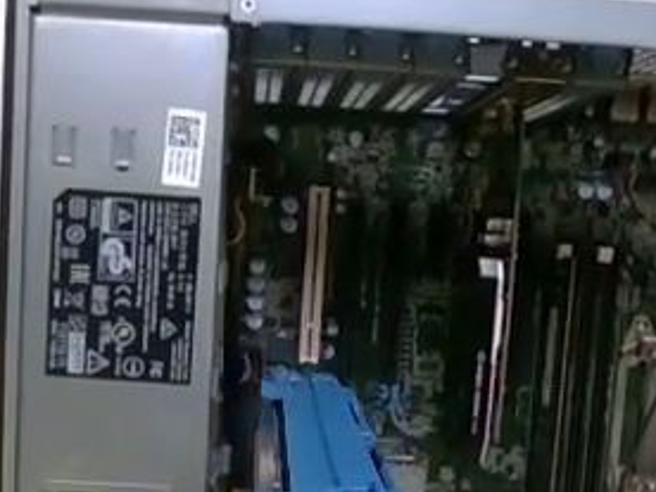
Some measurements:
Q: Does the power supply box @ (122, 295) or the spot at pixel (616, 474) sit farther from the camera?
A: the spot at pixel (616, 474)
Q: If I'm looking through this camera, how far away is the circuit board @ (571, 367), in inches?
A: 18.8 inches.
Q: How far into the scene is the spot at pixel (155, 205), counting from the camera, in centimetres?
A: Its depth is about 31.8 centimetres.
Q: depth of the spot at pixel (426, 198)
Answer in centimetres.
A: Somewhere near 47.3 centimetres.
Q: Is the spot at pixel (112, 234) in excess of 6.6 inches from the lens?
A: Yes.
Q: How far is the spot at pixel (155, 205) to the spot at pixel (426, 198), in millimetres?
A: That's roughly 189 millimetres.
